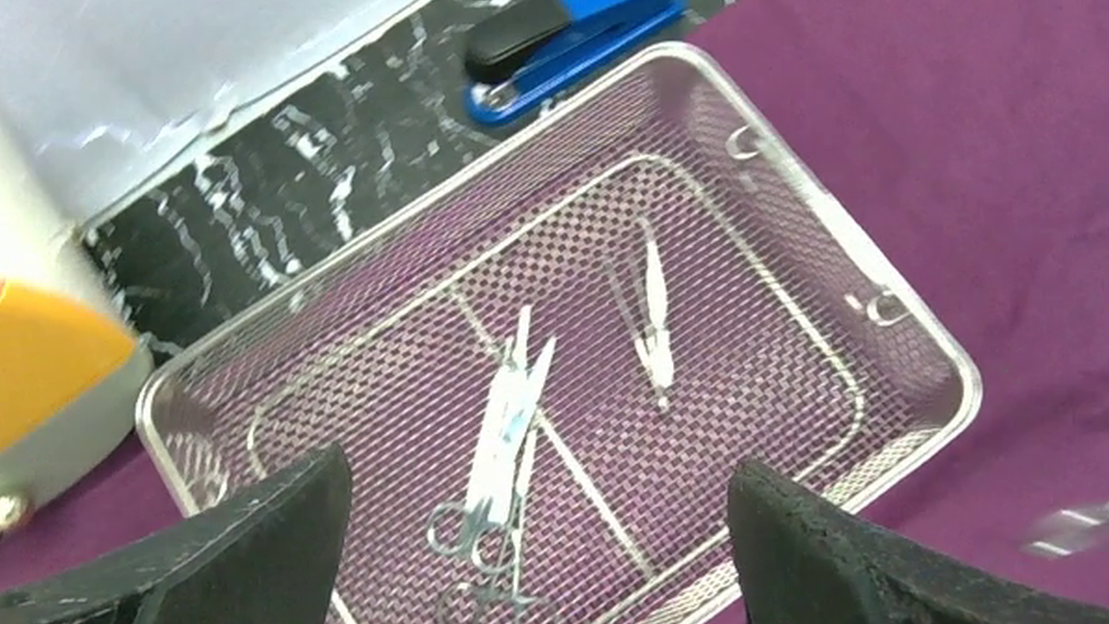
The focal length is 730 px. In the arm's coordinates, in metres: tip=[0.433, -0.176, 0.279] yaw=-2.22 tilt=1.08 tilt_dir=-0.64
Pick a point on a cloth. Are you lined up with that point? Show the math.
Cloth: at (955, 75)
Going straight down, the gripper lands at: (553, 511)
Error right in the picture ≈ 0.250 m
Error up in the picture ≈ 0.265 m
Picture right, in the arm's axes = (cos(yaw), sin(yaw)) = (cos(-2.22), sin(-2.22)) = (-0.605, -0.797)
Picture up, in the arm's axes = (-sin(yaw), cos(yaw)) = (0.797, -0.605)
Move = error right * picture right + error up * picture up = 0.250 * (-0.605, -0.797) + 0.265 * (0.797, -0.605) = (0.060, -0.360) m
Goal = tip + move = (0.433, -0.176) + (0.060, -0.360) = (0.493, -0.536) m
Distance to move = sqrt(0.060^2 + (-0.360)^2) = 0.365 m
Lined up (within 0.02 m)? 0.365 >= 0.02, so no
